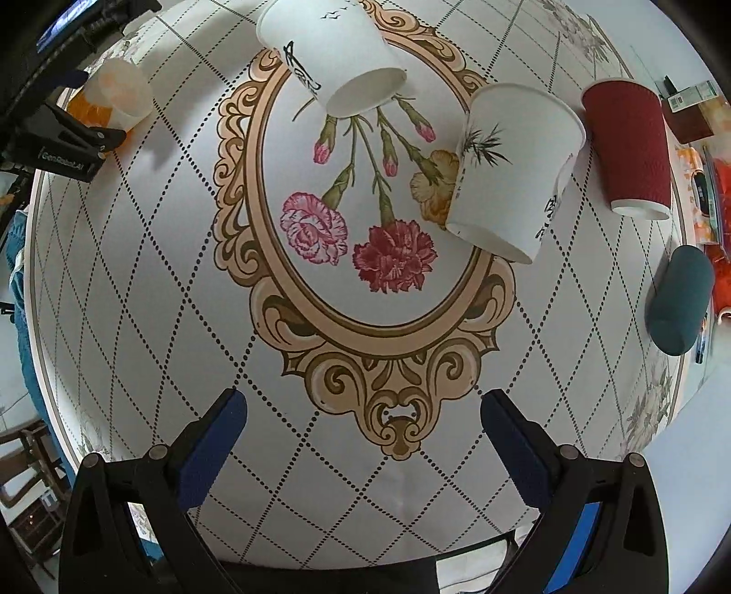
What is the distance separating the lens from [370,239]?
7.36 inches

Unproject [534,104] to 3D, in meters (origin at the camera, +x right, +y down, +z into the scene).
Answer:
(0.096, -0.116, 0.107)

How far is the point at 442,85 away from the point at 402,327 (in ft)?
0.672

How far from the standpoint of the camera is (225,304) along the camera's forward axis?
7.38 inches

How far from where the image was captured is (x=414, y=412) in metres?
0.200

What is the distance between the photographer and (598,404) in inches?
8.18

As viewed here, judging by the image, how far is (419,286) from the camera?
0.191 m

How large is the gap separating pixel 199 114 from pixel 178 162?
48 millimetres

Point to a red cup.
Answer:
(633, 151)

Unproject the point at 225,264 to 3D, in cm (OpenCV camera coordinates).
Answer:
(-10.2, -3.2, 18.5)

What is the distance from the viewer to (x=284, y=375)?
19.4 cm

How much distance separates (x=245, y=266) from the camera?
0.609ft

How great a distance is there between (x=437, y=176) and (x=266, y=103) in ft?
0.490

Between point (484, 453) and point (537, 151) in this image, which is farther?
point (484, 453)

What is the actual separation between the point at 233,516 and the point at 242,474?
0.236ft

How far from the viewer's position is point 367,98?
0.533ft

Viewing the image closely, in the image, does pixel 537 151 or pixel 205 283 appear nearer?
pixel 537 151

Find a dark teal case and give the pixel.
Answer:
(681, 306)
